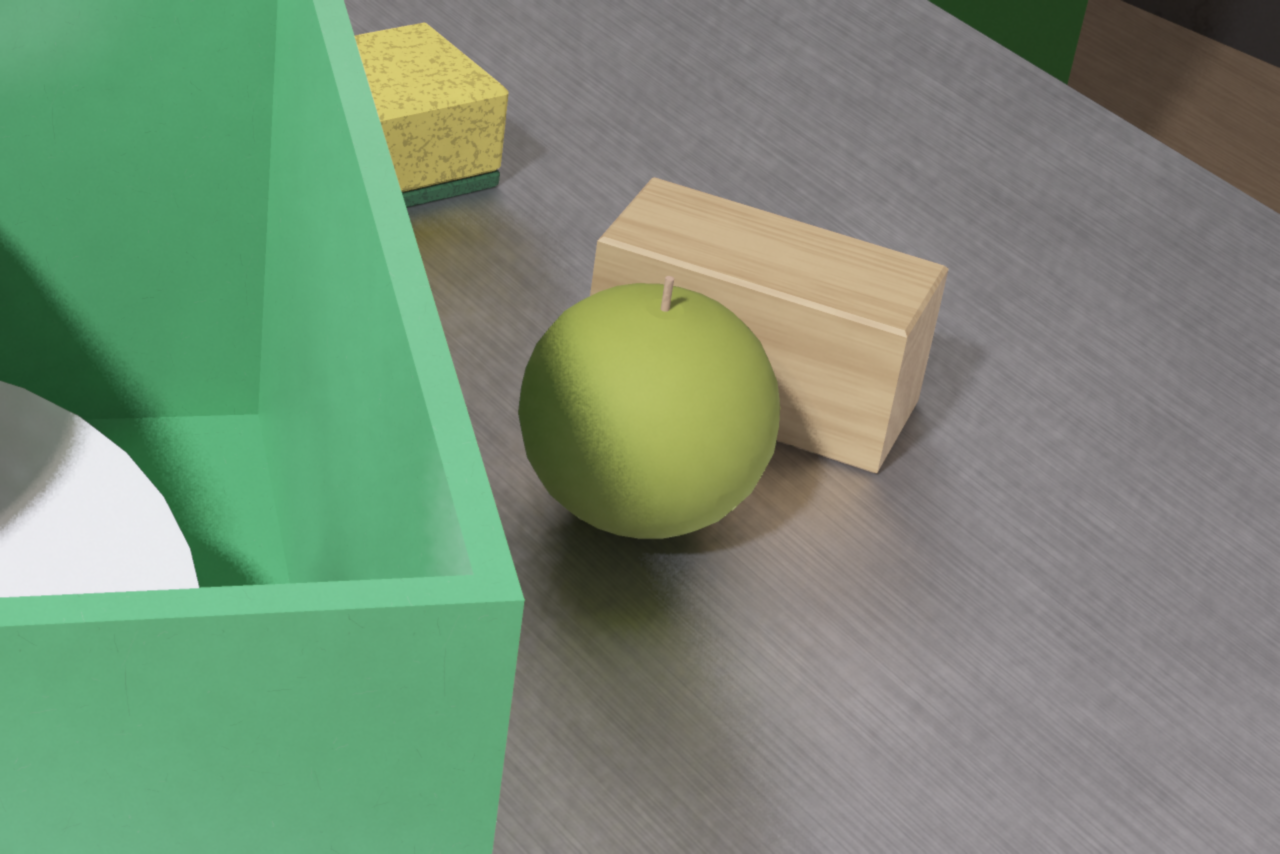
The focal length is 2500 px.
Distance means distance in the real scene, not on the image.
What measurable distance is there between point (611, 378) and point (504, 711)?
25.3 centimetres

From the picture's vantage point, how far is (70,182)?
68.8cm

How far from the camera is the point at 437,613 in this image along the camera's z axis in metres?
0.42

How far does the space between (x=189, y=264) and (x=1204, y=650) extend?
311 millimetres

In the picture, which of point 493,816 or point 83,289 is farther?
point 83,289

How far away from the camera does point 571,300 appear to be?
0.83m

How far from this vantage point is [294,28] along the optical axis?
0.64 meters

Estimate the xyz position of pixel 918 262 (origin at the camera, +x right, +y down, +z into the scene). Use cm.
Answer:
(8.6, -5.1, 77.3)

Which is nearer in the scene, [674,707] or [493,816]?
[493,816]

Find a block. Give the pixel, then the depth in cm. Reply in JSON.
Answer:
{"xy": [800, 306], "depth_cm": 74.6}

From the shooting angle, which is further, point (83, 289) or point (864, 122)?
point (864, 122)

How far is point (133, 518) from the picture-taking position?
600 millimetres

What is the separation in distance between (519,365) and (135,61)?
0.571ft

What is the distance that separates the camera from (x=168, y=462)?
2.371 ft

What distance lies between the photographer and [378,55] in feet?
2.85

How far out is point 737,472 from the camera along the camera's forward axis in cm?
69.7

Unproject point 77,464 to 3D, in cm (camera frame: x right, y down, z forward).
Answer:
(-13.8, 0.9, 61.3)
